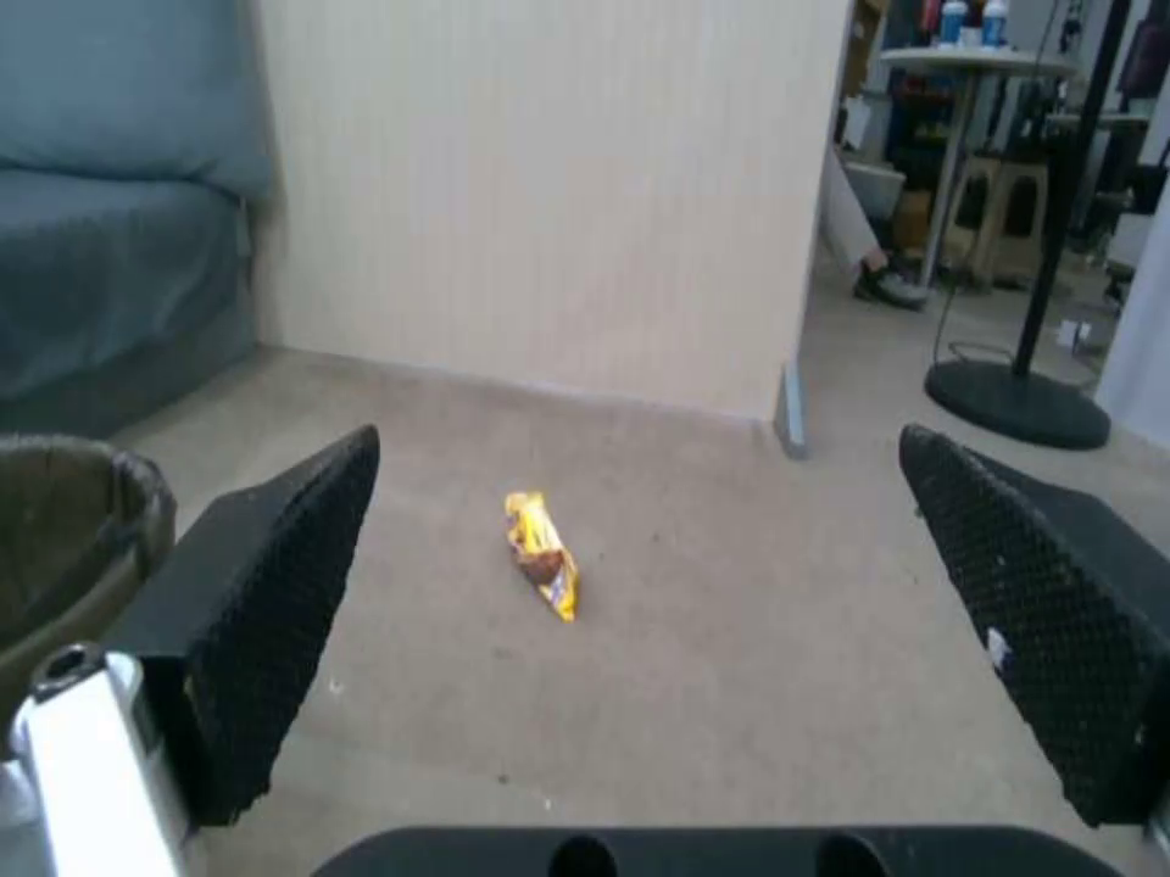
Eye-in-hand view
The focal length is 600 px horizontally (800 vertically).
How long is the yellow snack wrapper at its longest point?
about 19.2 centimeters
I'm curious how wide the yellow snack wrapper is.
about 6.4 centimeters
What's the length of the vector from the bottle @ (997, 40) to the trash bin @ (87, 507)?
about 297.0 centimeters
